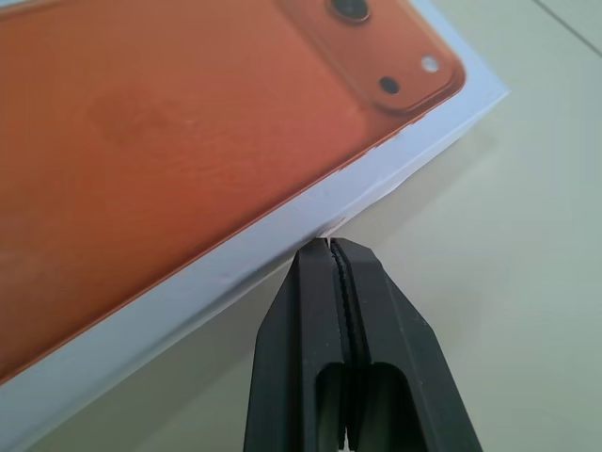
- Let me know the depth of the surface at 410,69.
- 114 millimetres
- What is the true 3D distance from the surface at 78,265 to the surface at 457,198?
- 121 millimetres
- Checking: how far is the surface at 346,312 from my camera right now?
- 68 millimetres
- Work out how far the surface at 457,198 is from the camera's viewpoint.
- 135 millimetres
